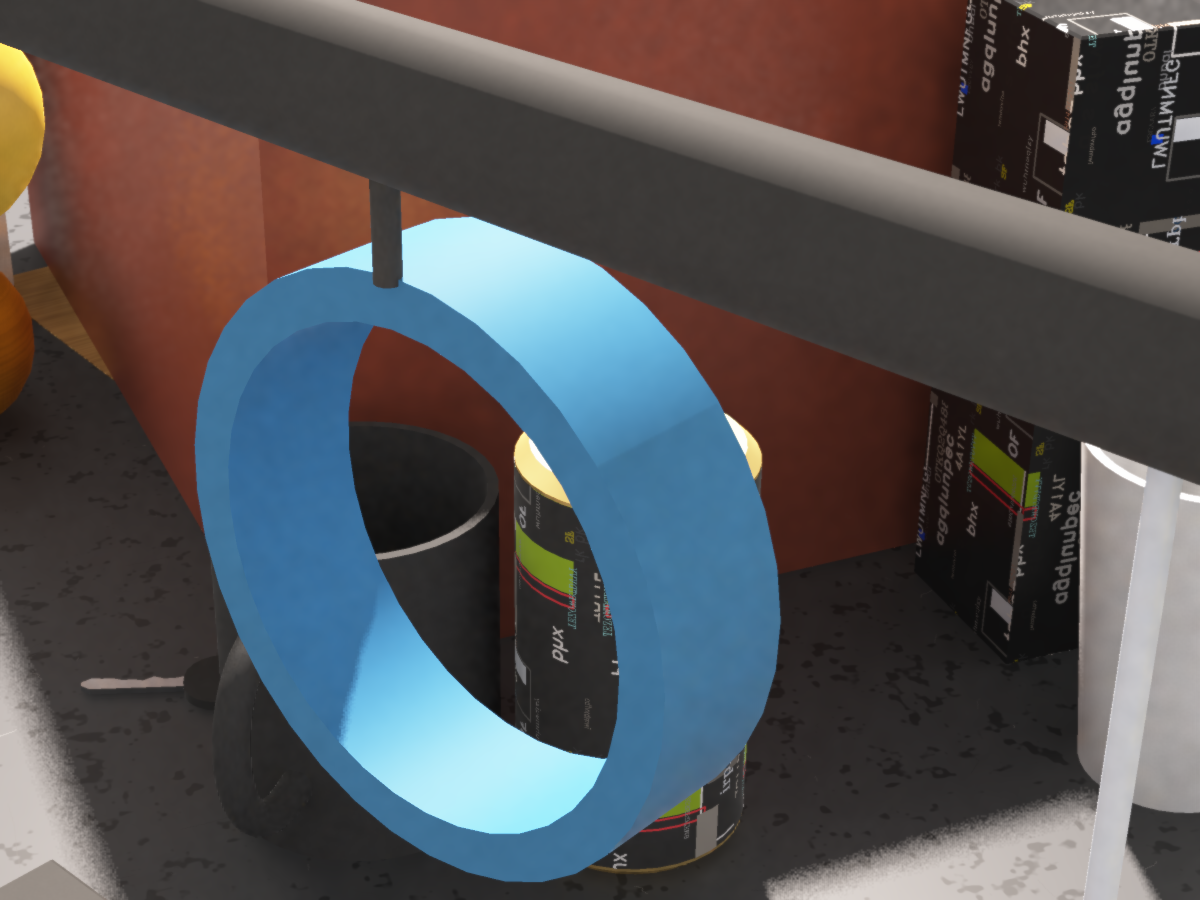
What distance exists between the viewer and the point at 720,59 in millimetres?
654

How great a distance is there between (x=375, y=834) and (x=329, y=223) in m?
0.17

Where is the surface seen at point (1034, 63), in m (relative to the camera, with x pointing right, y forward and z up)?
(0.126, 0.631, 0.112)

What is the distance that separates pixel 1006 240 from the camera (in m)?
0.20

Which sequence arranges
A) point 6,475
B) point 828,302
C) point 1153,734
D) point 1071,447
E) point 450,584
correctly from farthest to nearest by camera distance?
1. point 6,475
2. point 1071,447
3. point 1153,734
4. point 450,584
5. point 828,302

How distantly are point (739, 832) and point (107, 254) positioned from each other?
1.209 ft

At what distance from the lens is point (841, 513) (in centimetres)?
75.3

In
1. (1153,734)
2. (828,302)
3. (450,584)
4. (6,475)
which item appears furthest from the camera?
(6,475)

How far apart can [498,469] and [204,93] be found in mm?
412

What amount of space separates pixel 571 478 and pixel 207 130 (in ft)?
1.36

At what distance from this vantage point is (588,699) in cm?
57.9

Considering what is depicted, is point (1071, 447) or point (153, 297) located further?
point (153, 297)

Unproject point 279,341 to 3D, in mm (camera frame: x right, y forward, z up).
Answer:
(-44, 299, 15)

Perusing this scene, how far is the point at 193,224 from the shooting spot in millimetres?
697

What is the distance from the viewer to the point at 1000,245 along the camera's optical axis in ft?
0.67

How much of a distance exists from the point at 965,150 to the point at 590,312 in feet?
1.38

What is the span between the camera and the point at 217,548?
32.8cm

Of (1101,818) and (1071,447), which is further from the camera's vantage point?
(1071,447)

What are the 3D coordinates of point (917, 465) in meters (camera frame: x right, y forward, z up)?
(0.111, 0.758, -0.005)

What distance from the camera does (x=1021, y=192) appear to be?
649 millimetres

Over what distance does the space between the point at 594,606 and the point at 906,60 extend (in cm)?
22.3

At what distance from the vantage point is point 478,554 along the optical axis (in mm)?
590
